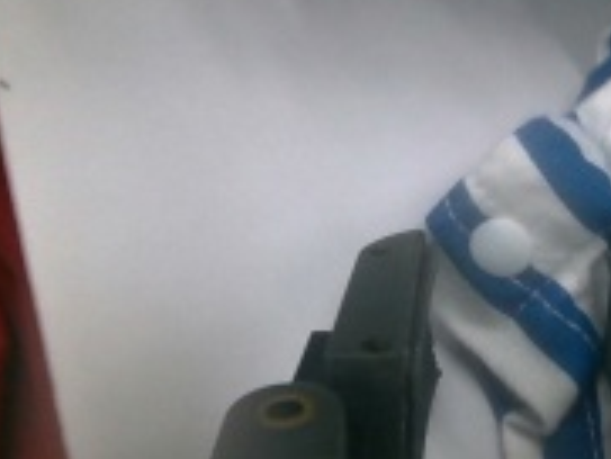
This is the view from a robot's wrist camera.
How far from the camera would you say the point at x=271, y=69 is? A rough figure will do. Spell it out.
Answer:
one hundred forty-three millimetres
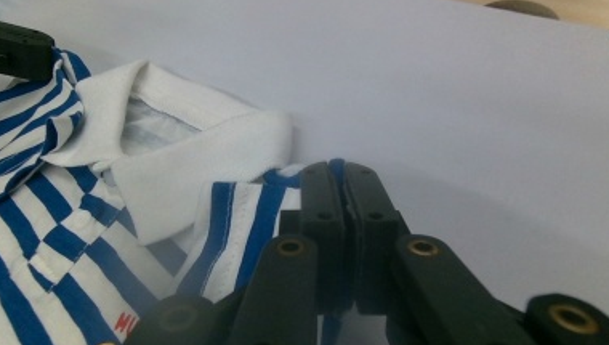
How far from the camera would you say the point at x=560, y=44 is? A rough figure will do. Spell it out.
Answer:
one hundred sixty-five millimetres
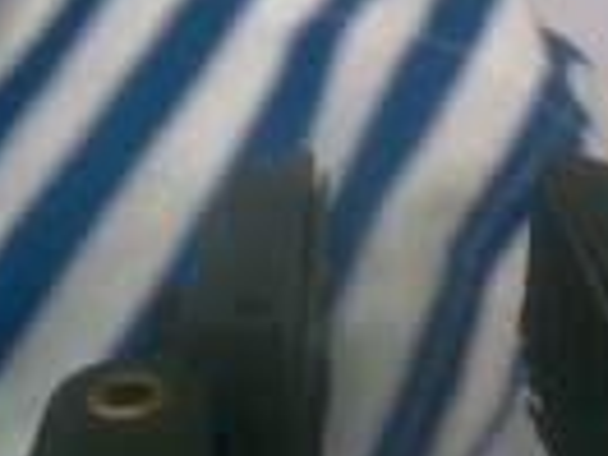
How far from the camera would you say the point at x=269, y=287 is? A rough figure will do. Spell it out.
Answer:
eighty millimetres
